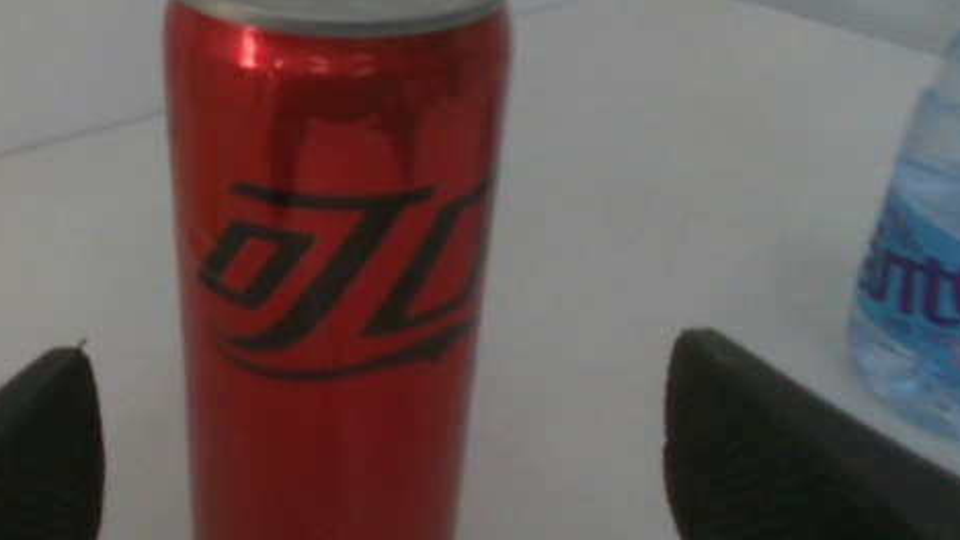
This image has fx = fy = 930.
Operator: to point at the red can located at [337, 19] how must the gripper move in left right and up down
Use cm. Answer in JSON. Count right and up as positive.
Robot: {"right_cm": -0.6, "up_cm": 4.0}
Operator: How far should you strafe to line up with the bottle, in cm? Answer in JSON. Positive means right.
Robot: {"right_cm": 15.4}
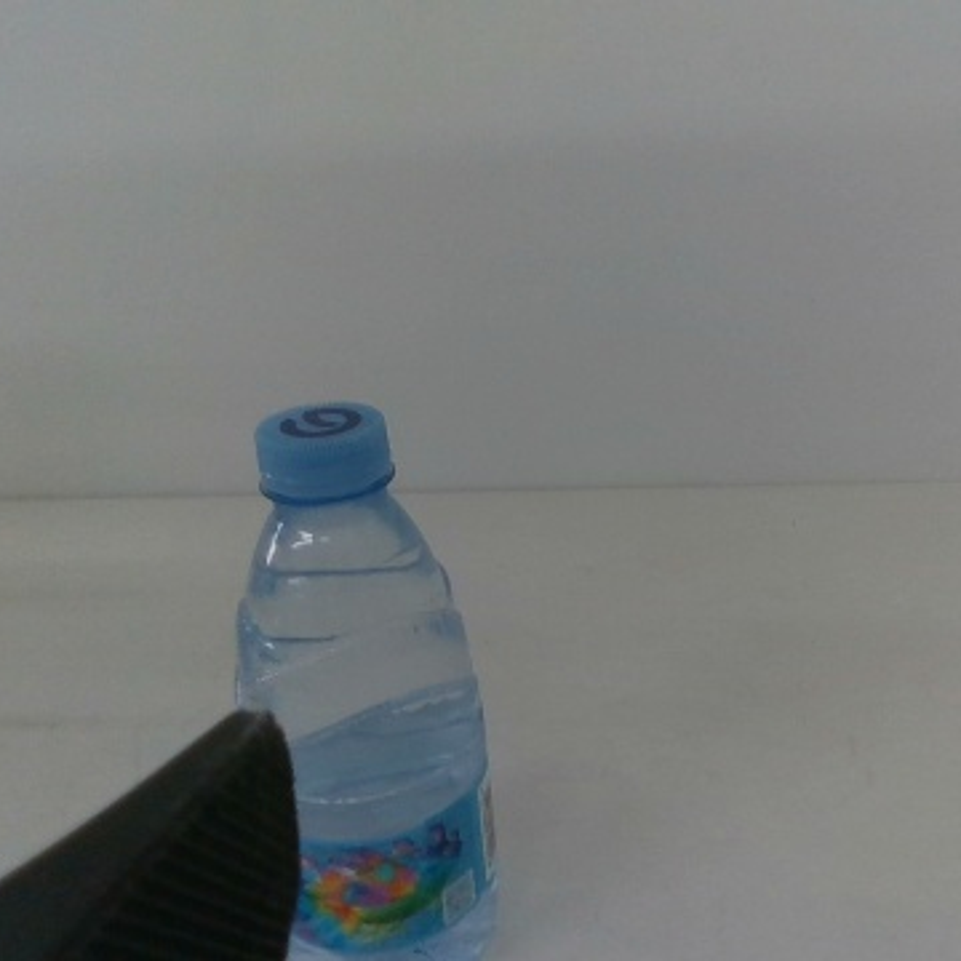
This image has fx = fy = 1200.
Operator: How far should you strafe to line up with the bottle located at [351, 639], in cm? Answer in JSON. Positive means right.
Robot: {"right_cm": -6.8}
